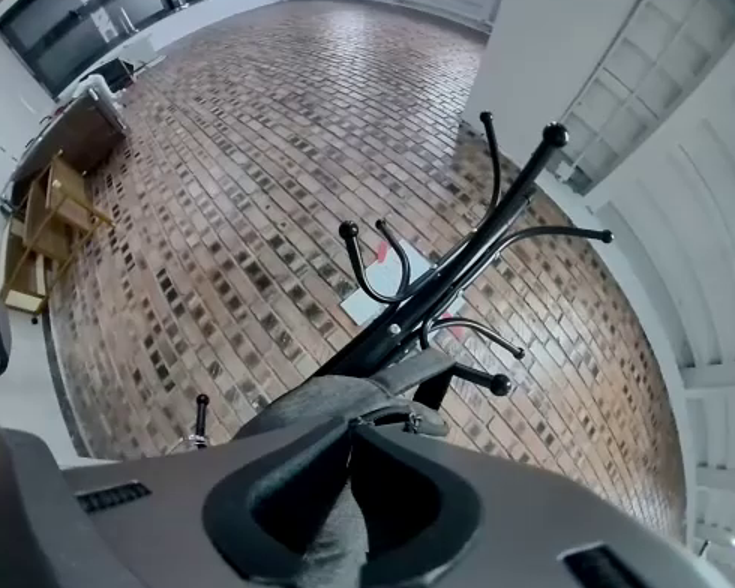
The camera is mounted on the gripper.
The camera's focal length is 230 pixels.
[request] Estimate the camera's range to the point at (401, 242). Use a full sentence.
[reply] In this image, the depth of the point at (401, 242) is roughly 74 centimeters.
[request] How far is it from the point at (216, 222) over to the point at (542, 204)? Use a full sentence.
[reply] The vector from the point at (216, 222) to the point at (542, 204) has a length of 133 centimeters.
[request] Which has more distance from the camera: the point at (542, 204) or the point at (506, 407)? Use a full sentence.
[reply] Depth comparison of the point at (506, 407) and the point at (542, 204): the farther is the point at (542, 204).
